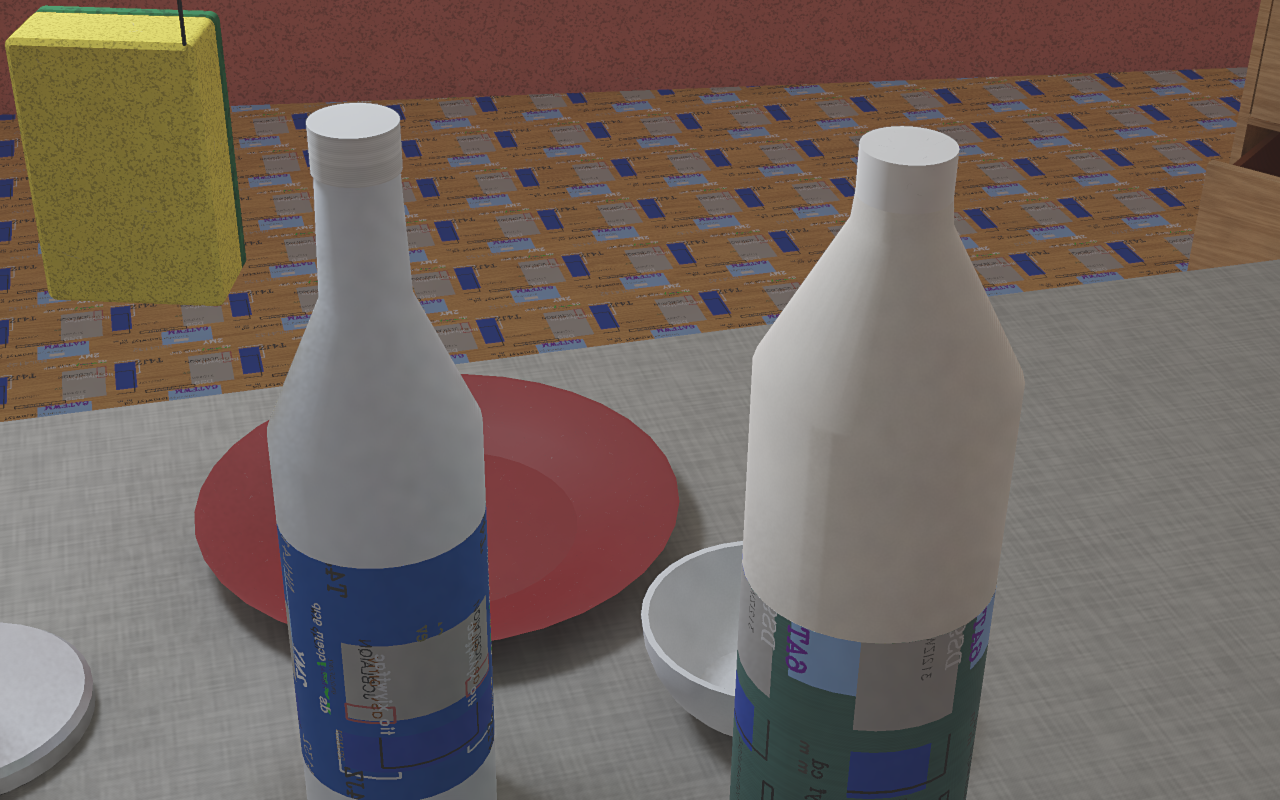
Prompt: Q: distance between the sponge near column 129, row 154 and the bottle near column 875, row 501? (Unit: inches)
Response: approx 11.3 inches

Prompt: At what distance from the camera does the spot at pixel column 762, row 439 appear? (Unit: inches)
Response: 22.9 inches, roughly.

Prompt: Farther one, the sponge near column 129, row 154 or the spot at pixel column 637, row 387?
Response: I'd go with the spot at pixel column 637, row 387.

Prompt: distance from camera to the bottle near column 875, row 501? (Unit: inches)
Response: Somewhere near 22.1 inches.

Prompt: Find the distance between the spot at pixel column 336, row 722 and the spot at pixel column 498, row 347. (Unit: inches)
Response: Around 82.9 inches, point to point.

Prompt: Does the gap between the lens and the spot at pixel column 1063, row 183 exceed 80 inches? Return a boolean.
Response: True

